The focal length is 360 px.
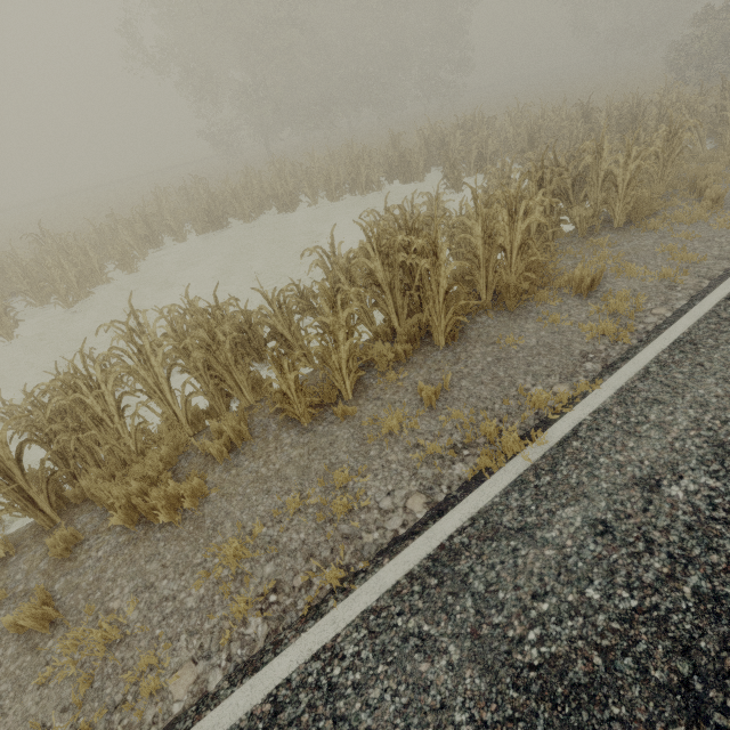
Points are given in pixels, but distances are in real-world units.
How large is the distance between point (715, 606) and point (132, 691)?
4245 mm

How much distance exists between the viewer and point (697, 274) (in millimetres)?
5902

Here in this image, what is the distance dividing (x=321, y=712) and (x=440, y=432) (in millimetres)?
2702

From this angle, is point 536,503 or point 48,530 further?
point 48,530

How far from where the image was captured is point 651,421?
3680 millimetres

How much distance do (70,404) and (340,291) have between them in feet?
14.1

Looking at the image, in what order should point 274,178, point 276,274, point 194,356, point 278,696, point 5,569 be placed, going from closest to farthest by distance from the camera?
1. point 278,696
2. point 5,569
3. point 194,356
4. point 276,274
5. point 274,178

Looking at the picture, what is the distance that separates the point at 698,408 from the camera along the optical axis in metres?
3.68

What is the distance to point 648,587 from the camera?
8.42ft

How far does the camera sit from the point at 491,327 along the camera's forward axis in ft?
19.1

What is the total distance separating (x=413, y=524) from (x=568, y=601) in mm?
1320

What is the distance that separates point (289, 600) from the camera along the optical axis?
3.14 meters

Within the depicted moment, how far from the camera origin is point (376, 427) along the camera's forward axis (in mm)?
4590

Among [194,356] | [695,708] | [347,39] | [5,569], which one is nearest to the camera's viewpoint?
[695,708]

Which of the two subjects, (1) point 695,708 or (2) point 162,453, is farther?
(2) point 162,453

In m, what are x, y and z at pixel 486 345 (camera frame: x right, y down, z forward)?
(1.83, -0.30, 5.51)

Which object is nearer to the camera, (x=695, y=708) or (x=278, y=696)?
(x=695, y=708)

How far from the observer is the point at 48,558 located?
3961 mm

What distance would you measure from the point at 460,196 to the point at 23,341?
14.9 metres

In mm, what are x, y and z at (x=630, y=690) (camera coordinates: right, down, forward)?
(1582, 1943, 2178)
